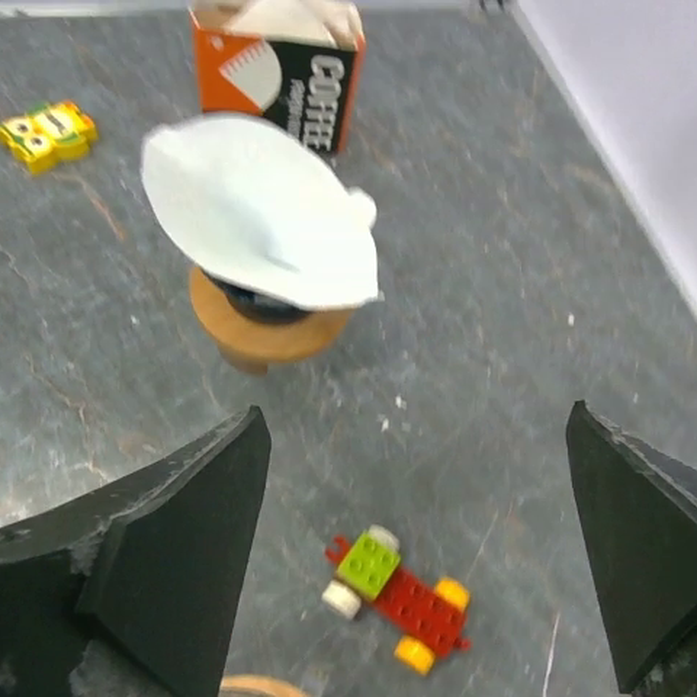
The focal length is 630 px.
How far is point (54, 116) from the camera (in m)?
0.558
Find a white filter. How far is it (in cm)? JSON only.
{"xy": [257, 211], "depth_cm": 30.0}
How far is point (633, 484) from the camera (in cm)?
10.4
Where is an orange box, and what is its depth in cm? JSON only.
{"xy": [275, 79], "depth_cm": 54.9}
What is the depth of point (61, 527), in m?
0.078
